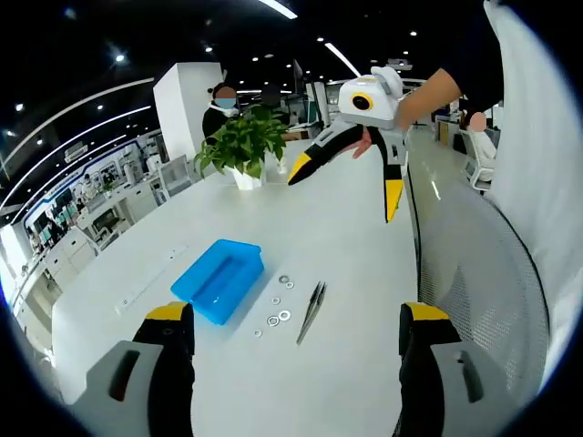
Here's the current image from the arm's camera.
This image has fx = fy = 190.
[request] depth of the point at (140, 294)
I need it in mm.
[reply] The depth is 340 millimeters.
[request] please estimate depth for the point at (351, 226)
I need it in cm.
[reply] I'd say 45.6 centimeters.
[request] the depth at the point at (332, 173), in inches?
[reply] Close to 32.0 inches.
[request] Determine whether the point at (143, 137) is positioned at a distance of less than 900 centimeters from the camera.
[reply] yes
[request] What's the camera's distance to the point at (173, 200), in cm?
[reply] Estimated at 92.8 centimeters.
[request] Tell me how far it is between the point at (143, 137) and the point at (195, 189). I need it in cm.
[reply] About 534.9 centimeters apart.
